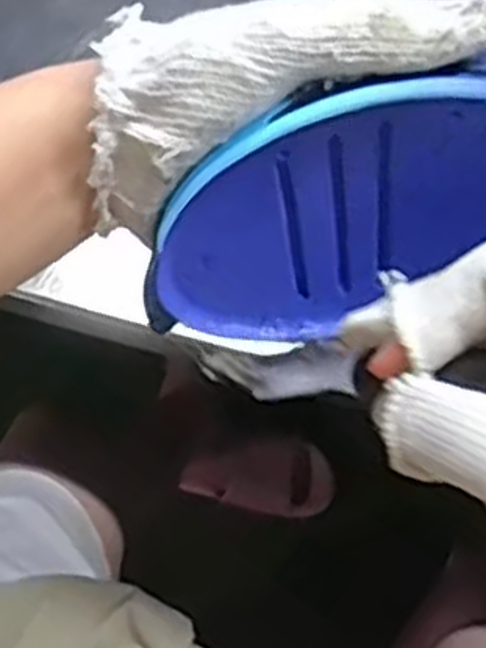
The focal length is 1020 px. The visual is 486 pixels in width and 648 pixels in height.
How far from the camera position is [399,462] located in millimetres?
279

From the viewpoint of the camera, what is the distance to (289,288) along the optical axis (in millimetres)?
344

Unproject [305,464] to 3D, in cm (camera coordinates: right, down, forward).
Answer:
(7.1, 16.1, 118.6)

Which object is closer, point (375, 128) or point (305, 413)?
point (375, 128)

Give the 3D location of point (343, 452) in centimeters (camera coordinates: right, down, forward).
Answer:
(11.5, 14.7, 119.0)

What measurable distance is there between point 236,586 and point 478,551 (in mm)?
274

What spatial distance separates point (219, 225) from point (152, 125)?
0.043 meters

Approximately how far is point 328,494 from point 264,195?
90.5 centimetres

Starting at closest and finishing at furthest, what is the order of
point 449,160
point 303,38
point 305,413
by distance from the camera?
1. point 303,38
2. point 449,160
3. point 305,413

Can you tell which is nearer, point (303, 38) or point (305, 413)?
point (303, 38)

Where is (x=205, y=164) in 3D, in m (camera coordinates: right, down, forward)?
(-0.012, -0.049, 0.308)

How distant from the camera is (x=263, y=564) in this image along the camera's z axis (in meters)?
1.184

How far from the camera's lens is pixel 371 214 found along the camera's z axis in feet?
1.082

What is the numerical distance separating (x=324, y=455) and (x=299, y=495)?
55 mm

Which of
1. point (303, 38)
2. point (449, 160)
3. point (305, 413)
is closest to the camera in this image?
point (303, 38)

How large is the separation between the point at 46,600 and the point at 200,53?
26.7 centimetres

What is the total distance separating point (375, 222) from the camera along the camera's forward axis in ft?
1.089

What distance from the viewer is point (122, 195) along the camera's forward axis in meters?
0.313

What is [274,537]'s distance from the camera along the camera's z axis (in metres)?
1.187

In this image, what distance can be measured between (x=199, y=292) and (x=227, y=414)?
2.763ft

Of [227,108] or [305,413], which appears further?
[305,413]

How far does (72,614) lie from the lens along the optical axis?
17.68 inches

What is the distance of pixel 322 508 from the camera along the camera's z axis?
1188 mm
